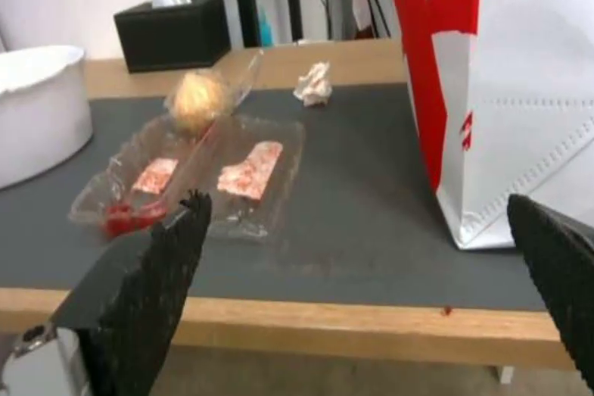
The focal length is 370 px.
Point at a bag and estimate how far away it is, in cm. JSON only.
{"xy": [550, 44], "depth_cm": 24.0}
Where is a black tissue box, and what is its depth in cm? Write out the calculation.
Pixel: (179, 36)
Opposite edges: (120, 40), (227, 29)
Apparent size = √((227 − 120)² + (40 − 29)²) = 108 px
Physical size ≈ 23.1 cm
Depth = focal length × physical size ÷ apparent size = 370 × 23.1 ÷ 108 = 79.1 cm
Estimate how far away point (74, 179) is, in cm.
47.0
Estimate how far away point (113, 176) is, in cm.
40.2
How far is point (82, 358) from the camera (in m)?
0.07
